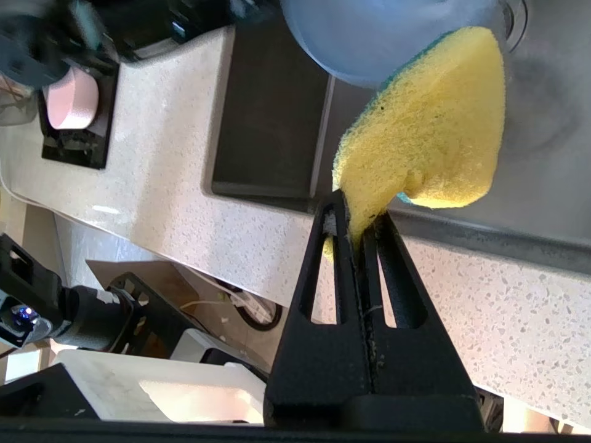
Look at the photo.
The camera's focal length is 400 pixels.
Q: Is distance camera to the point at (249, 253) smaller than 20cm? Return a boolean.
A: False
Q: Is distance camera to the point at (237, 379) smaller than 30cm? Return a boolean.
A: False
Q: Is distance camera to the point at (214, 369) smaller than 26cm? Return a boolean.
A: False
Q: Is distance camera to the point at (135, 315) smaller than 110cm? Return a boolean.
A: True
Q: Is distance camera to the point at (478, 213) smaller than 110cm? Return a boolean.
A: True
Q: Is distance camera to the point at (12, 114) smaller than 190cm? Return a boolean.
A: True
